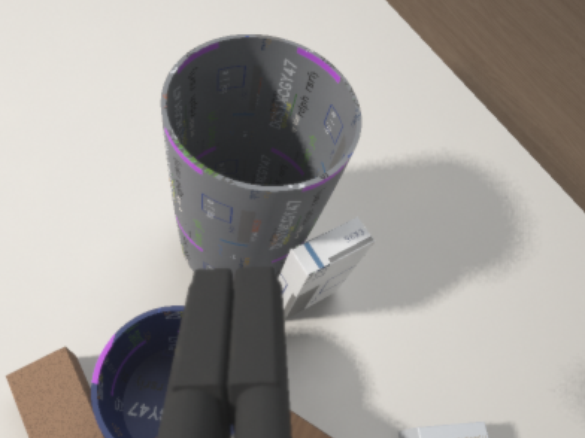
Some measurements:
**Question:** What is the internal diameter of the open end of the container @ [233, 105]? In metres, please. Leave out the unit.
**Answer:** 0.103

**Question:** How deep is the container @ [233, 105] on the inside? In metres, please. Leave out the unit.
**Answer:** 0.159

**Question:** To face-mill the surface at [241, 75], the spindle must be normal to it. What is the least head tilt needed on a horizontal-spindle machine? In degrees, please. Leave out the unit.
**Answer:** 1

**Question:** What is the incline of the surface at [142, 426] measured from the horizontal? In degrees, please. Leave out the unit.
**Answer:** 0

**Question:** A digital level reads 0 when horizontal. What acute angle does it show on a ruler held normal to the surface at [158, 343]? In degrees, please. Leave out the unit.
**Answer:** 5

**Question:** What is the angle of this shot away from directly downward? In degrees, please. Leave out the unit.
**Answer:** 30

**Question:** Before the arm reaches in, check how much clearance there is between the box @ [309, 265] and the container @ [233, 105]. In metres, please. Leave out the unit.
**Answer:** 0.006

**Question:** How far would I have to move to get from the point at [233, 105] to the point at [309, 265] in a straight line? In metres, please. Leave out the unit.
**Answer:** 0.124

